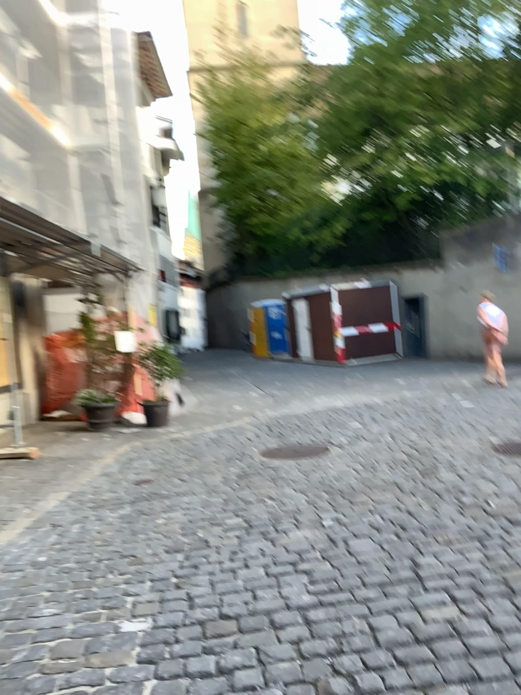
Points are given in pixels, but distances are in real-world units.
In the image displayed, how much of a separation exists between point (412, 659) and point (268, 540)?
4.57 feet

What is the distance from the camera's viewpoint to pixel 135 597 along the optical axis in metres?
2.90

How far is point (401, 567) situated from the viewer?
296 centimetres

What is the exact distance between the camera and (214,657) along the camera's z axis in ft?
7.68

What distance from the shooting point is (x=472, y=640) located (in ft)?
7.44

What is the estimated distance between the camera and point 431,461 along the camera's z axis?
482 centimetres

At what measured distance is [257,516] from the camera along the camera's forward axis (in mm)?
3912

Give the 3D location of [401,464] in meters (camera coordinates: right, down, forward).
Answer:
(1.18, 1.03, 4.82)

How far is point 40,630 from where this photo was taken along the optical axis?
2670 mm

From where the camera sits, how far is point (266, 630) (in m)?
2.50

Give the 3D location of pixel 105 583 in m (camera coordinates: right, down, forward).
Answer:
(-0.81, 1.29, 3.08)

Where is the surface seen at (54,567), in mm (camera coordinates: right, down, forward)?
(-1190, 1320, 3373)

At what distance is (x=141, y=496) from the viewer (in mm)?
4559

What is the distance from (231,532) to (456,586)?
145 centimetres
